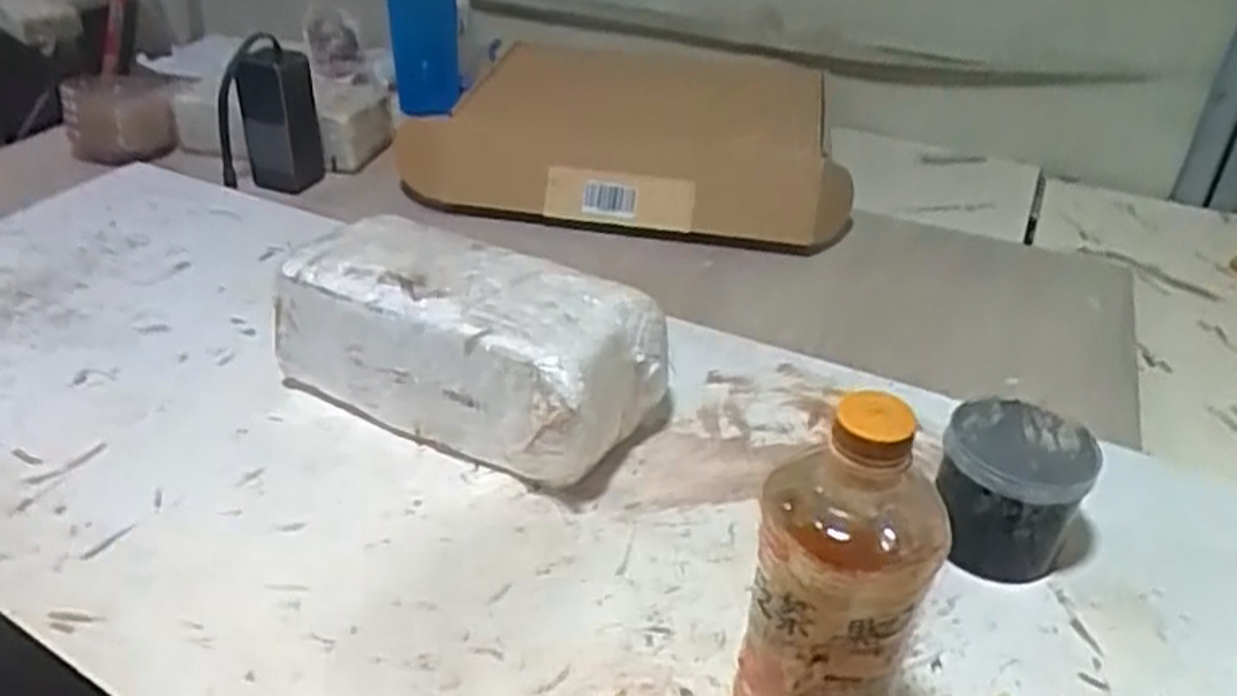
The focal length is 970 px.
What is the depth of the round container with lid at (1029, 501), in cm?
56.9
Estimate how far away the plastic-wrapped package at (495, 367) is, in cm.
64.4
